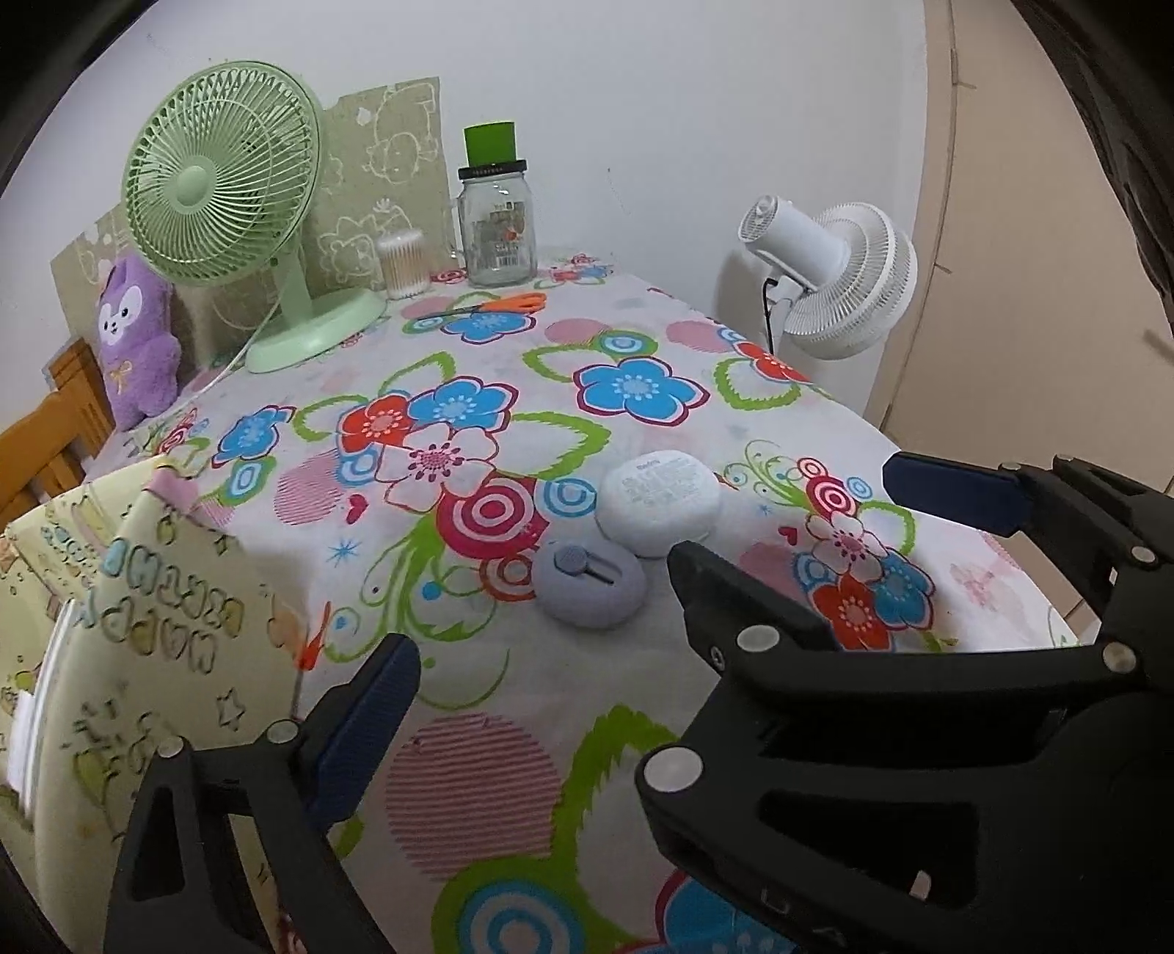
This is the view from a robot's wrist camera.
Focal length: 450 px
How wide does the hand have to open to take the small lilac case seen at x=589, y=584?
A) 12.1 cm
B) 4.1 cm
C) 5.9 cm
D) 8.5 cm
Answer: B
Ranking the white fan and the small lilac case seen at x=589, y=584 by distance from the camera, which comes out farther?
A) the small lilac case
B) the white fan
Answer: B
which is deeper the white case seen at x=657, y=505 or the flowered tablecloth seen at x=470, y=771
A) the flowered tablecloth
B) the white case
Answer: B
